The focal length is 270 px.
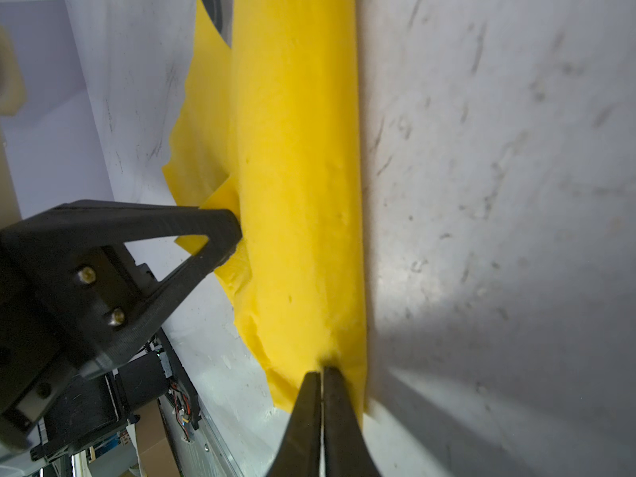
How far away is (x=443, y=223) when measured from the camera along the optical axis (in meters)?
0.061

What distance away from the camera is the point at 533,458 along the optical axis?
2.39 inches

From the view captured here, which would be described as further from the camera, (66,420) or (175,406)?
(175,406)

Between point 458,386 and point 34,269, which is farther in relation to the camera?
point 34,269

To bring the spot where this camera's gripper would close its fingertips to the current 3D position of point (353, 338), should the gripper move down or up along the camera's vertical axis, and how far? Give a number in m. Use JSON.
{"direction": "up", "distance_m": 0.018}

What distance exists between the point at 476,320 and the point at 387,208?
0.032 m

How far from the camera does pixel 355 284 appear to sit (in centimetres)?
8.1

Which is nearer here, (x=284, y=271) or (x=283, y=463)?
(x=283, y=463)

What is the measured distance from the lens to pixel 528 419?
6.0cm

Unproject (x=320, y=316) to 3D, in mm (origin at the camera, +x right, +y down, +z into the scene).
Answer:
(1, 23, 86)

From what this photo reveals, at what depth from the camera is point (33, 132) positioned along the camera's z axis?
0.460m

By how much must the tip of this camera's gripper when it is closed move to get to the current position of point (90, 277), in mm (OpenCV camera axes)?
(-94, -33, 17)

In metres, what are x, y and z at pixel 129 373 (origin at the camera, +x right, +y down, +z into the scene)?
(-0.257, 0.172, 0.373)

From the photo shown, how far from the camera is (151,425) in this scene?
28.77 inches

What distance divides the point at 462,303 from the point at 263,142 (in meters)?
0.066

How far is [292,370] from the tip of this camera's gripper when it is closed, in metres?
0.016

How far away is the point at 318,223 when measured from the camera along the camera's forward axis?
7.6cm

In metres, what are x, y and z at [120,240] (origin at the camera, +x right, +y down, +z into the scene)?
(-0.081, 0.001, 0.110)

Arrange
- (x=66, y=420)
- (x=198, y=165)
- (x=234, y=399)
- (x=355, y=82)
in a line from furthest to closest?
(x=66, y=420) → (x=234, y=399) → (x=198, y=165) → (x=355, y=82)

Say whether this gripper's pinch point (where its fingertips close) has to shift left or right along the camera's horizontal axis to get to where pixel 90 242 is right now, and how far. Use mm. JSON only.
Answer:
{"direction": "left", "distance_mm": 89}

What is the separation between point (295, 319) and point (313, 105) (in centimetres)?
6.5

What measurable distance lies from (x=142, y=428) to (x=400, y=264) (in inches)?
36.77

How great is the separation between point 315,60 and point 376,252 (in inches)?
1.94

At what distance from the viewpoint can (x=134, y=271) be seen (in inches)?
5.38

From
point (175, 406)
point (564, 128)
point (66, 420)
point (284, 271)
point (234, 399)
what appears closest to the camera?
point (564, 128)

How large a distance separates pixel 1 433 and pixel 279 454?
3.97 inches

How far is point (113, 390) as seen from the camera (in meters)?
0.348
